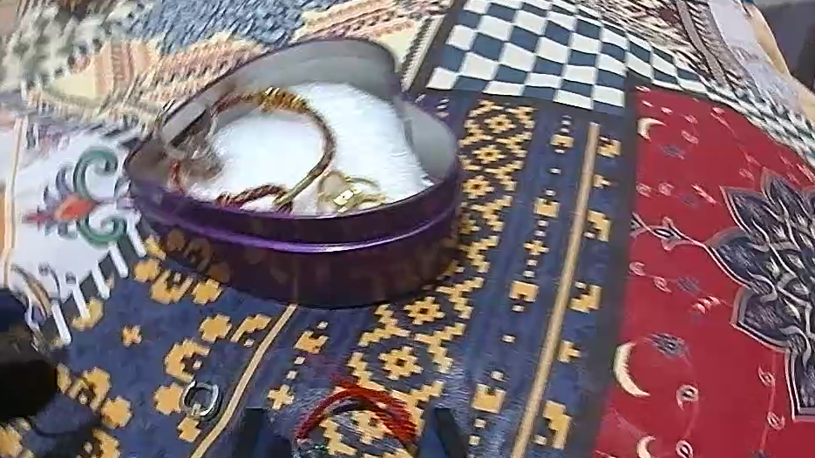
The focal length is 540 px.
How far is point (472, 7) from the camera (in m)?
0.233
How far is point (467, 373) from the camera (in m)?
0.130
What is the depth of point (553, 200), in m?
0.166
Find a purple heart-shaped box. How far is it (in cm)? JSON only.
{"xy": [389, 251], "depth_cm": 13.6}
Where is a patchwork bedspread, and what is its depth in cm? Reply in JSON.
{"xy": [669, 326], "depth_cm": 13.0}
